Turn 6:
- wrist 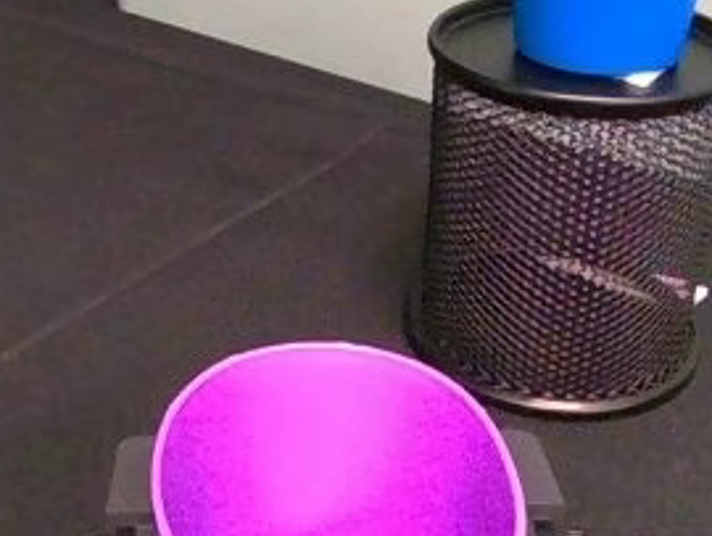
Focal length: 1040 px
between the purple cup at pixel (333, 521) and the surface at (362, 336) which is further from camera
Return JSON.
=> {"value": "surface at (362, 336)"}
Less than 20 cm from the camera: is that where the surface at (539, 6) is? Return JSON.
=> {"value": false}
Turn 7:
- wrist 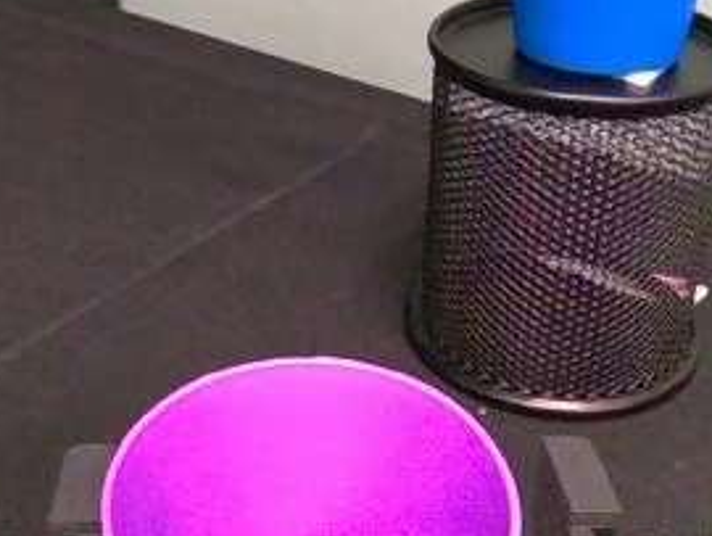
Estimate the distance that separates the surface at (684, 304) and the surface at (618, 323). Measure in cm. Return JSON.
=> {"value_cm": 2.8}
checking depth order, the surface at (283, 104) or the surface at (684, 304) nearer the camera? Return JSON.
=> {"value": "surface at (684, 304)"}
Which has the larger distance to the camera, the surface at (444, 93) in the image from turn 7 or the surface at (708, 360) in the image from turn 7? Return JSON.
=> {"value": "surface at (708, 360) in the image from turn 7"}
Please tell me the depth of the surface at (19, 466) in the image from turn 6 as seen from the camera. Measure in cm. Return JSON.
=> {"value_cm": 27.9}
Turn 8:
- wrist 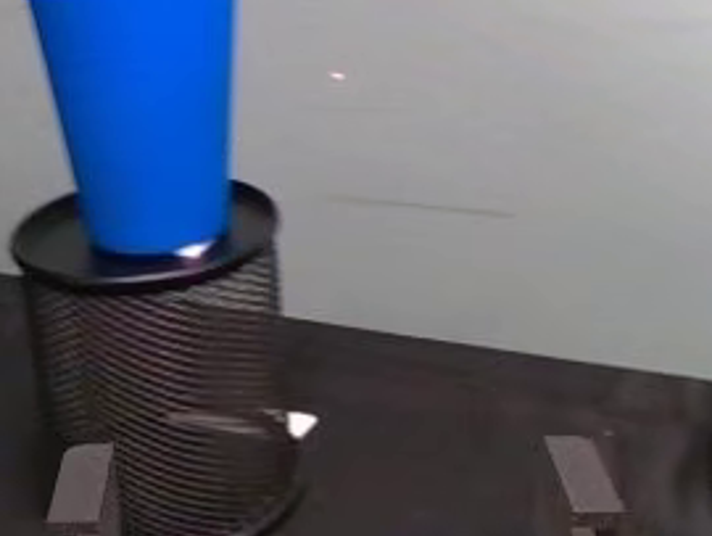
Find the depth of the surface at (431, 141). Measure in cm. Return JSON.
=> {"value_cm": 71.6}
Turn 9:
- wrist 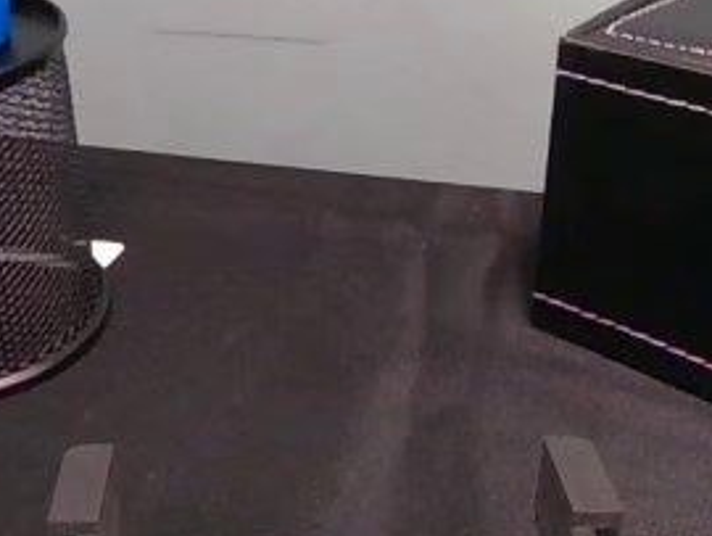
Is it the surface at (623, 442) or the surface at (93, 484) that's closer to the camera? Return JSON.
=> {"value": "surface at (93, 484)"}
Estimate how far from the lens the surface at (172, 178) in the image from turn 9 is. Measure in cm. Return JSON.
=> {"value_cm": 41.5}
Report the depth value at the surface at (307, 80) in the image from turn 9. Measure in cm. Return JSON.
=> {"value_cm": 70.1}
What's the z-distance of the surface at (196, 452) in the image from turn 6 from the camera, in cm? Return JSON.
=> {"value_cm": 16.1}
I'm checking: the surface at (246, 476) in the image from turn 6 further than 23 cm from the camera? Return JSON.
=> {"value": false}
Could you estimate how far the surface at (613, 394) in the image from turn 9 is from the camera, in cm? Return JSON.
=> {"value_cm": 30.9}
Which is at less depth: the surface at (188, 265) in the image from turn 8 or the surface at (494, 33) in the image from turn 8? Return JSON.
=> {"value": "surface at (188, 265) in the image from turn 8"}
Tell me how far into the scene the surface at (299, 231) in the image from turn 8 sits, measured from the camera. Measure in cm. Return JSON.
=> {"value_cm": 78.8}
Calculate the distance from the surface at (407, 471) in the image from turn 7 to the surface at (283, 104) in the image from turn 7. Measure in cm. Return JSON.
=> {"value_cm": 34.5}
